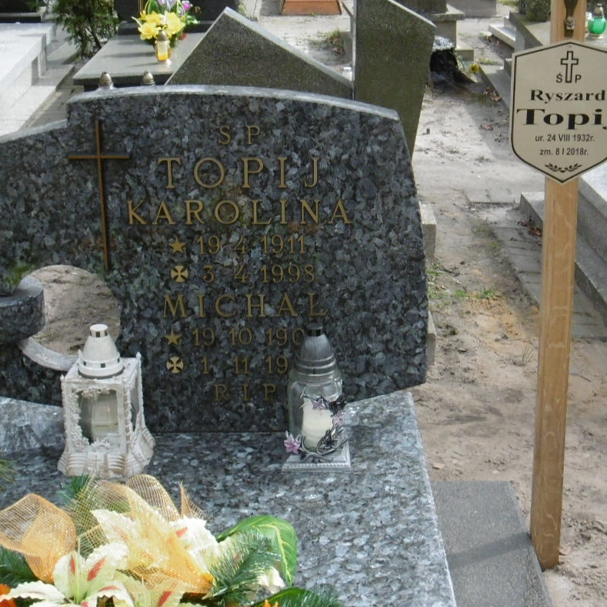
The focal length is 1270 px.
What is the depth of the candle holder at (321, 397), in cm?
265.0
